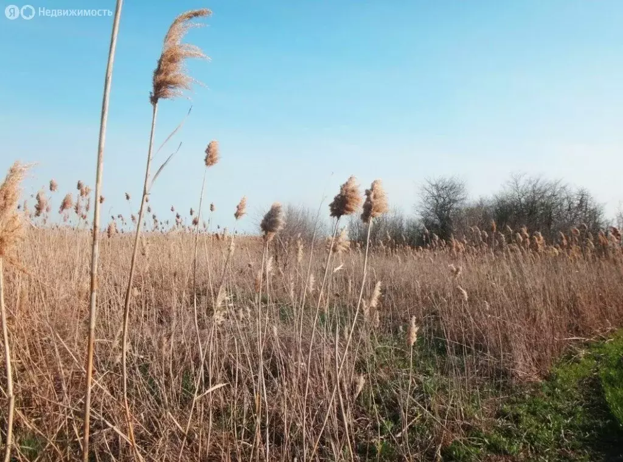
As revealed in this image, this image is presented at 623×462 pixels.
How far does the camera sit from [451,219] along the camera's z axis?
96.4 ft

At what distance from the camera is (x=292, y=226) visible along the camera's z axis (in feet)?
41.2

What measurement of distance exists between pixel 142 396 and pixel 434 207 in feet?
105

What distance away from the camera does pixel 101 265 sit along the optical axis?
582cm

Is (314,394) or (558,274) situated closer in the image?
(314,394)

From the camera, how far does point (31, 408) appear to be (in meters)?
3.24

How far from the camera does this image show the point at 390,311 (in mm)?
5641

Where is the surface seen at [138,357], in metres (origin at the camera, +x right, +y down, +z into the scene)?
(-1.41, 1.03, 3.62)

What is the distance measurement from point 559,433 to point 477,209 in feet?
89.5

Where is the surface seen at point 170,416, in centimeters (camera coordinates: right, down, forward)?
(-69, 91, 218)

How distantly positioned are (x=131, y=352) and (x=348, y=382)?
1700 millimetres

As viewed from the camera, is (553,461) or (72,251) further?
(72,251)

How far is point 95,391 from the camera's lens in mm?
3080

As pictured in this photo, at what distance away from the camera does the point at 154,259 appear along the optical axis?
7.11m

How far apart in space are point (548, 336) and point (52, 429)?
4.65 metres

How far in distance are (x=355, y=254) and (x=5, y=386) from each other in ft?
18.4

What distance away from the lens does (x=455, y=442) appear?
3268 millimetres

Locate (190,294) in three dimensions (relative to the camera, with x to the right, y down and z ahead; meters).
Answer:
(-1.78, 0.93, 6.52)

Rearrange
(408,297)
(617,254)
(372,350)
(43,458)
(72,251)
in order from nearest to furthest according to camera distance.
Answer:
(43,458) → (372,350) → (72,251) → (408,297) → (617,254)

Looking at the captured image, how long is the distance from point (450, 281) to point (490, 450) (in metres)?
3.22

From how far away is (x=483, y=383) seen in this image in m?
4.18

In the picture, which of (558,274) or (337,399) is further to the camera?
(558,274)

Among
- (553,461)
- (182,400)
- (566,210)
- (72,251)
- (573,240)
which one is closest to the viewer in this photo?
(553,461)
